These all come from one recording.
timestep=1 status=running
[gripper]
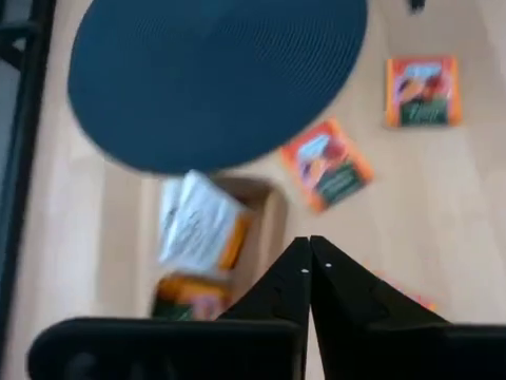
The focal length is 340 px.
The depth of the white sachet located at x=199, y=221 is 28.2 centimeters.
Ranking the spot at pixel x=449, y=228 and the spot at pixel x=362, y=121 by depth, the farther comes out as the spot at pixel x=362, y=121.
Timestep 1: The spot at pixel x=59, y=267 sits 36.8 centimeters from the camera.
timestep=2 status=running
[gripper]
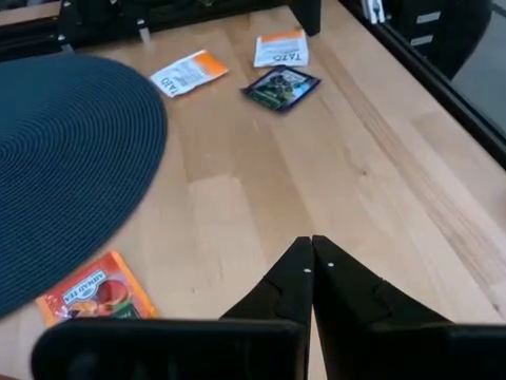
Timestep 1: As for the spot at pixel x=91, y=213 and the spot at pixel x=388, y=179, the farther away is the spot at pixel x=91, y=213.
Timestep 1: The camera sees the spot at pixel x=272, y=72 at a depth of 37.0 centimeters.
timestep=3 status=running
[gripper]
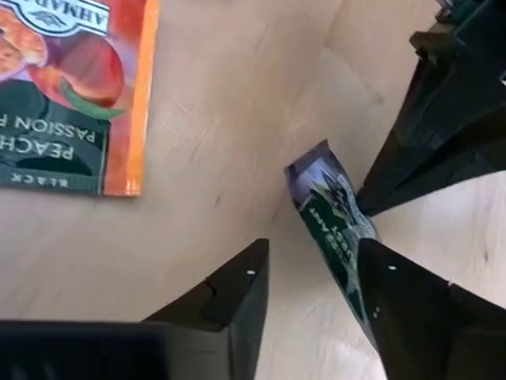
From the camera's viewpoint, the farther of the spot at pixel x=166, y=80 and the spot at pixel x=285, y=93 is the spot at pixel x=285, y=93.
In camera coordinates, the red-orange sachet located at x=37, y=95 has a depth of 10.4 centimeters.
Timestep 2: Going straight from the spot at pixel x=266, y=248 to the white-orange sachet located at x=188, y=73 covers 26.2 centimeters.
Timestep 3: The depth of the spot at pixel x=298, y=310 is 13.4 centimeters.
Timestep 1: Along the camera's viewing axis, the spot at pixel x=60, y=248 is 37.5 centimeters out.
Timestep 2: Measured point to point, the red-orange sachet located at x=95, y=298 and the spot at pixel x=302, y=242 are 21.5 centimeters apart.
